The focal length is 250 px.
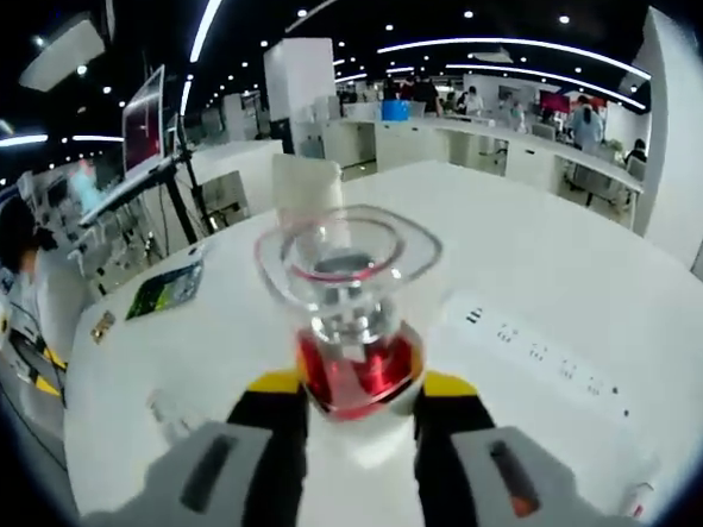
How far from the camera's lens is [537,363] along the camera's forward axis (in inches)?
7.13

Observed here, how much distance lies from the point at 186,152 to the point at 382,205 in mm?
1342

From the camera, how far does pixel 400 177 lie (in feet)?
2.12

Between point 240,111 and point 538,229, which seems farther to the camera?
point 240,111

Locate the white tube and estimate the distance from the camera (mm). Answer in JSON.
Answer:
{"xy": [306, 186], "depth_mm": 87}

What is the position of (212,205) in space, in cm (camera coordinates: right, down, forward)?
(-150.6, -62.2, 234.2)

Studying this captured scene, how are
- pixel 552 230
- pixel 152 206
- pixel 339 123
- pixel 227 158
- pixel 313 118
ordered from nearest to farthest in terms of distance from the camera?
pixel 552 230
pixel 152 206
pixel 227 158
pixel 339 123
pixel 313 118

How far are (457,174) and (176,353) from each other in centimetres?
77.0

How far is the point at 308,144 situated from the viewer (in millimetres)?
4020

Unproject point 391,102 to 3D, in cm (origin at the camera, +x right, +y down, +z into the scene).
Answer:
(44.9, -184.4, 241.0)

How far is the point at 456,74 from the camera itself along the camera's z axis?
408.7 cm

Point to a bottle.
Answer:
(351, 327)

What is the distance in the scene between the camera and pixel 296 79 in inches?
137.03

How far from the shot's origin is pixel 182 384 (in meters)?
0.20

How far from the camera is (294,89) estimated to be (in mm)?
3572

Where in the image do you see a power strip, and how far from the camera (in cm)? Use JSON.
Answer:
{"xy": [546, 352], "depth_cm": 18.7}

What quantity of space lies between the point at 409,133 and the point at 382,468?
2.75m

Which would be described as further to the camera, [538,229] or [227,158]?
[227,158]

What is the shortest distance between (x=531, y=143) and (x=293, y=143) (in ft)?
12.90

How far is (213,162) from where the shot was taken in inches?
60.35
